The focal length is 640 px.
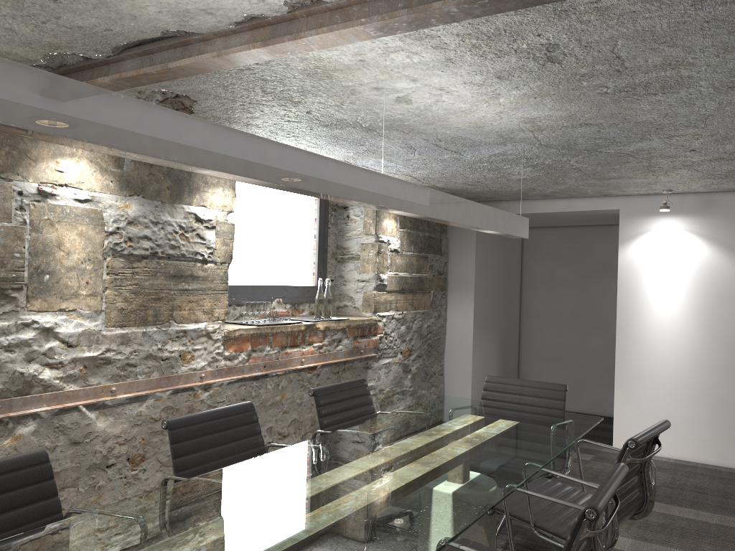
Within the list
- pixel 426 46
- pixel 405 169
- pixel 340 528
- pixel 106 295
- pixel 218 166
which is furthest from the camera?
pixel 405 169

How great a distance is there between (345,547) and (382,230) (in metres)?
3.70

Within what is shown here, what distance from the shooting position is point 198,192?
11.4 feet

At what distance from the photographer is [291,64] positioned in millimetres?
2299

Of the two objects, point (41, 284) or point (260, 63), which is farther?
point (41, 284)

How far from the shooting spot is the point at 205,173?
5.06 ft

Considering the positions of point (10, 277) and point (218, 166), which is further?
point (10, 277)

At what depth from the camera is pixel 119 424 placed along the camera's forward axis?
310 centimetres

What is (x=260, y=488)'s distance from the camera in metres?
2.01

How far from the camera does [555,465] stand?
3365 millimetres

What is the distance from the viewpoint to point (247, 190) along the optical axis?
4.36m

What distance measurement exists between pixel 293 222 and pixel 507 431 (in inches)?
99.0

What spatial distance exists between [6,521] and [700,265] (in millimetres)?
4984

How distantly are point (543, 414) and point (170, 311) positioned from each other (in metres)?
2.01

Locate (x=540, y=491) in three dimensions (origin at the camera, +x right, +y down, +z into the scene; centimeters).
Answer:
(76, 95, 281)

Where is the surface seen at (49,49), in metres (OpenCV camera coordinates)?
(-1.11, -0.79, 2.23)

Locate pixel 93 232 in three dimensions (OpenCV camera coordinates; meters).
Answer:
(-1.26, -0.20, 2.94)

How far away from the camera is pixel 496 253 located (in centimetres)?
655

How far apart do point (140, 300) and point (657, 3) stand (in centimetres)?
254

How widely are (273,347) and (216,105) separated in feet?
5.45

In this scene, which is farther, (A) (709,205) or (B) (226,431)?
(A) (709,205)

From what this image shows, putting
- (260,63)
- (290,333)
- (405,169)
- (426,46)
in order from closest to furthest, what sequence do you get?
(426,46)
(260,63)
(290,333)
(405,169)

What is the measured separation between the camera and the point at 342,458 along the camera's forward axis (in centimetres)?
237
